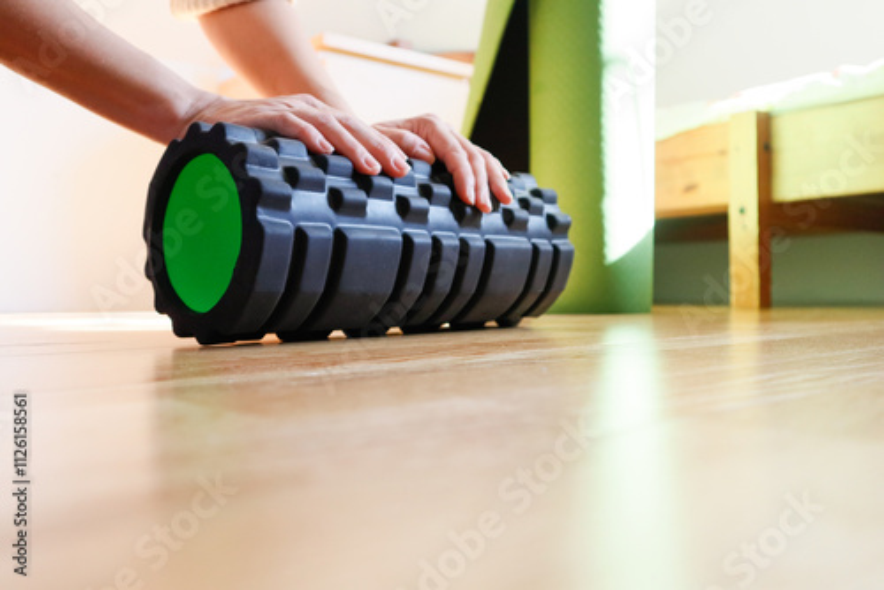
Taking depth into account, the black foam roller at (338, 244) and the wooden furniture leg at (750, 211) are 96.9 cm apart.
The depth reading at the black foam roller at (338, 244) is 82.0 cm.
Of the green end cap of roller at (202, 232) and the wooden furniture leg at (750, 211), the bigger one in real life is the wooden furniture leg.
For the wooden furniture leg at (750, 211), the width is 5.7 cm.
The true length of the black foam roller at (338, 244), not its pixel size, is 29.2 cm.
